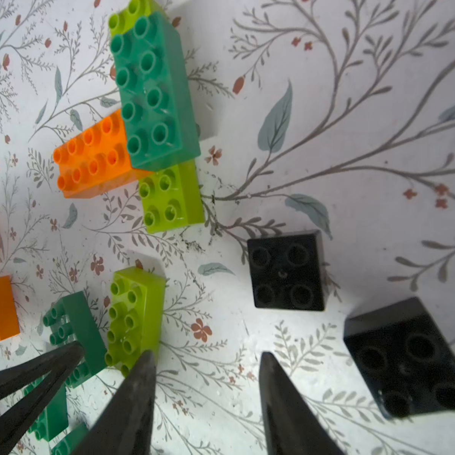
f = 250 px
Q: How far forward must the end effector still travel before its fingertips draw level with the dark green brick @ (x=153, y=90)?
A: approx. 6.9 centimetres
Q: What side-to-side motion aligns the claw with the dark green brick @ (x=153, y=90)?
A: left: 2.6 centimetres
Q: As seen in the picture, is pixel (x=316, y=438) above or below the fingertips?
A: below
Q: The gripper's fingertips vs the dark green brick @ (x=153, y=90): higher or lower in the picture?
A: lower
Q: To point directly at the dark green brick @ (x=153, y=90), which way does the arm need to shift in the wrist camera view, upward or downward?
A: up
